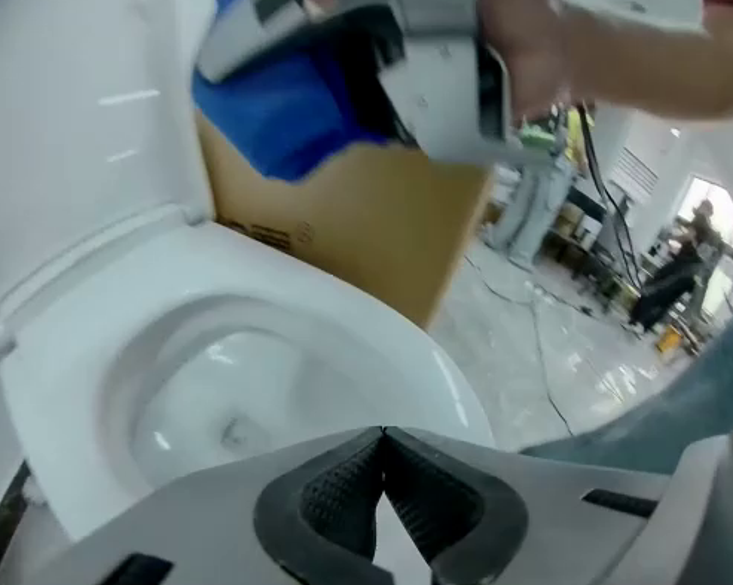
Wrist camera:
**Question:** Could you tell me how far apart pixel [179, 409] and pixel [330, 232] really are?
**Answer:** 13.9 in

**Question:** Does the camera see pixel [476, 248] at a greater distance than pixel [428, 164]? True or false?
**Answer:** true

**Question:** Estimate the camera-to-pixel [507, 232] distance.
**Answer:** 76.3 in

